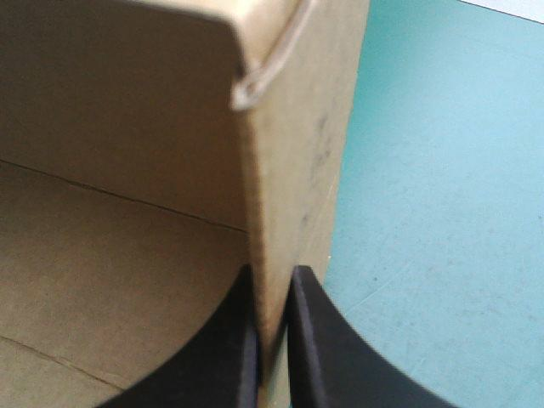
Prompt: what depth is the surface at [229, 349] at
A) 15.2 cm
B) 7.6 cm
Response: B)

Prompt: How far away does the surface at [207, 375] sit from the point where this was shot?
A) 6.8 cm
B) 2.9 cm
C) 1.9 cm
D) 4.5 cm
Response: A)

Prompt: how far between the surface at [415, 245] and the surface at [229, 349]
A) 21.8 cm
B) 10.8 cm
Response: A)

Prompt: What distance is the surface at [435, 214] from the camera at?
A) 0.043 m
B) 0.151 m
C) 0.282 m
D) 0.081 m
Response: C)

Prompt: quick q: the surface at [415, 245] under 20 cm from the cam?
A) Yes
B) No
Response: B)

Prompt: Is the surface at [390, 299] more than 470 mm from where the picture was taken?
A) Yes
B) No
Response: B)

